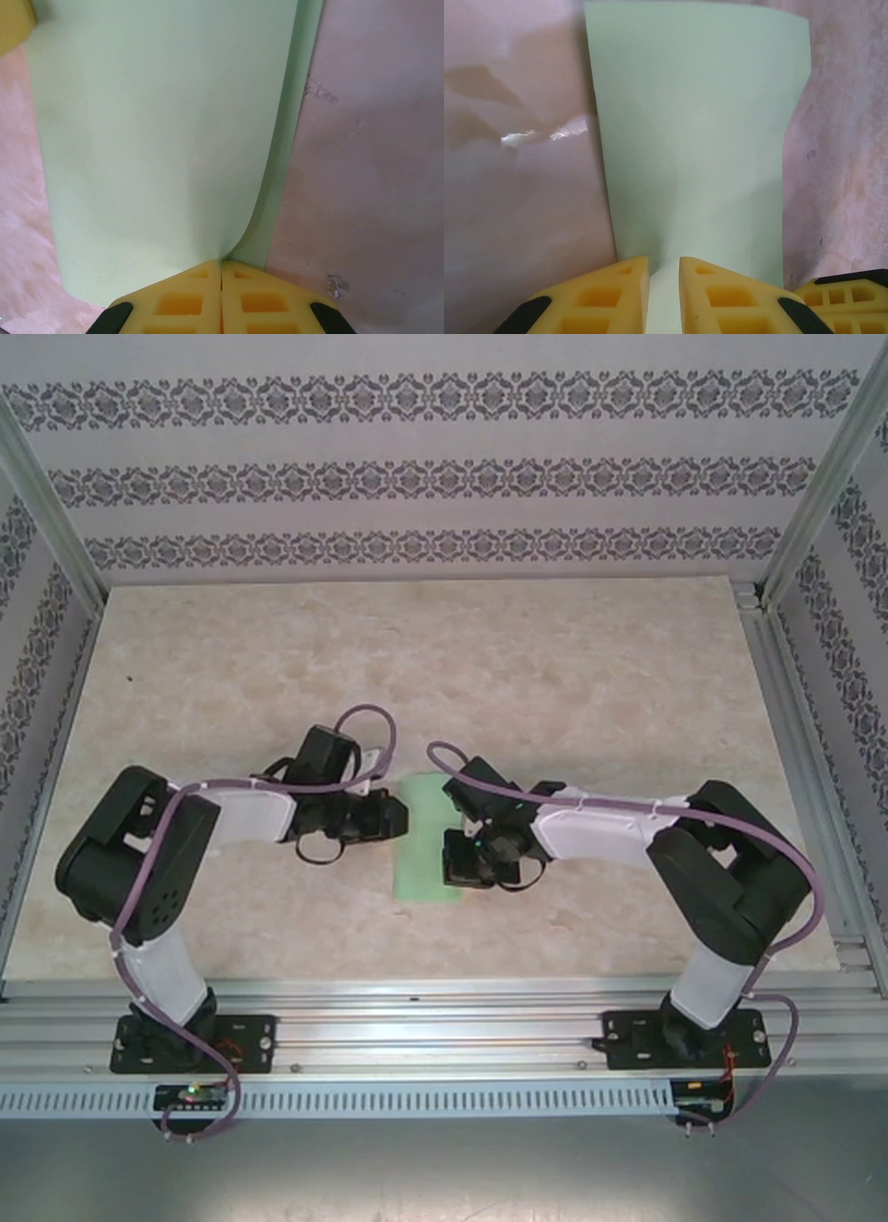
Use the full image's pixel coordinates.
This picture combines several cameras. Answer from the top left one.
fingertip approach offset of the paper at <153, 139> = 1.1 cm
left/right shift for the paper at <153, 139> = 2.2 cm to the left
